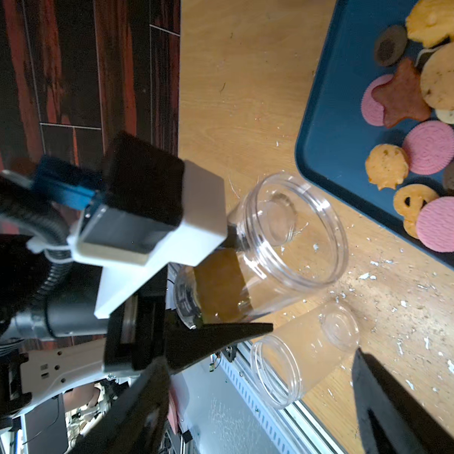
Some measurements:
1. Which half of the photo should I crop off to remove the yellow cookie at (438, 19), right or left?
Right.
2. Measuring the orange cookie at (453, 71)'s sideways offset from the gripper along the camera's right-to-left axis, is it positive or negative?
Negative.
